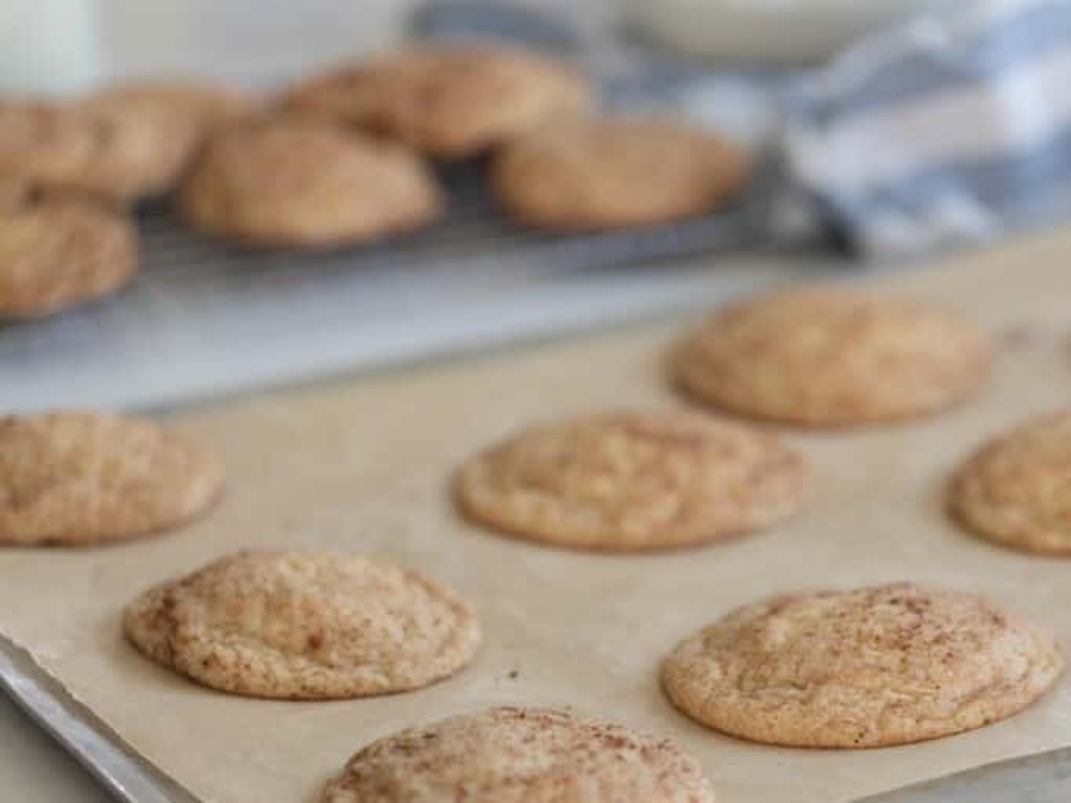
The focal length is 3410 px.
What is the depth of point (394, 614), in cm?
66.6
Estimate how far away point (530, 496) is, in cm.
73.5
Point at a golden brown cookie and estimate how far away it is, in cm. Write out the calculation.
Position in the image: (861, 668)
Edge pixels: (662, 678), (1063, 659)
Apparent span = √((1063 - 662)² + (678 - 659)²) = 401 px
Physical span ≈ 7.5 cm
Depth = focal length · physical span / apparent span = 3410 · 7.5 / 401 = 63.8 cm
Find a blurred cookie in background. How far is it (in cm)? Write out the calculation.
Position in the image: (446, 96)
Edge pixels: (284, 99), (590, 93)
Apparent span = √((590 - 284)² + (99 - 93)²) = 306 px
Physical span ≈ 8.6 cm
Depth = focal length · physical span / apparent span = 3410 · 8.6 / 306 = 95.8 cm
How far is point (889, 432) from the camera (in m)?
0.79
